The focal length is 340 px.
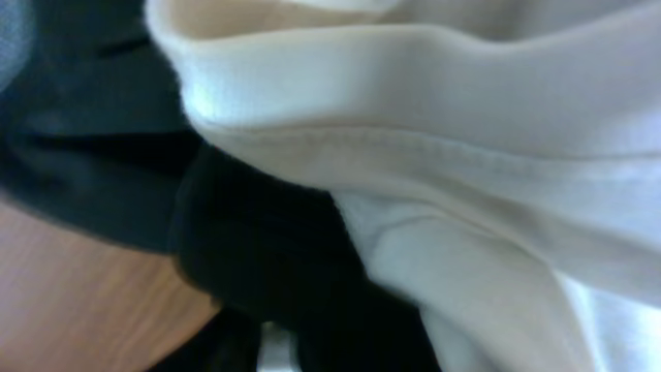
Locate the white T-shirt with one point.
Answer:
[466,155]

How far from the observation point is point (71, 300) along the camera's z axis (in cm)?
15.7

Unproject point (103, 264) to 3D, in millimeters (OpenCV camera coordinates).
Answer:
(-100, 36, 149)

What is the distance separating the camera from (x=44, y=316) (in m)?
0.17

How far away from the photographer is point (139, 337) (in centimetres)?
14.4

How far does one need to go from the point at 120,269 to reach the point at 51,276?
0.05 metres

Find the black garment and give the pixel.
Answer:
(258, 248)

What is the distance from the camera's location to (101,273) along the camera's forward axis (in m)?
0.15

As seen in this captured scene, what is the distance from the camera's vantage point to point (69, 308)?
0.16 metres

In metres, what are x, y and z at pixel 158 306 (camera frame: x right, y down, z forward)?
(-0.071, 0.051, 0.139)

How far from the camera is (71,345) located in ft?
0.52

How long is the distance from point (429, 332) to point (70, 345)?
0.577ft

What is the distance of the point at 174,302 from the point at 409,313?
102 millimetres

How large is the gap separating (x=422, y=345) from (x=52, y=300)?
0.599ft

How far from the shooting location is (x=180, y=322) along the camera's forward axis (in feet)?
0.45

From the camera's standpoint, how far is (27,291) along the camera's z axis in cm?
17.0
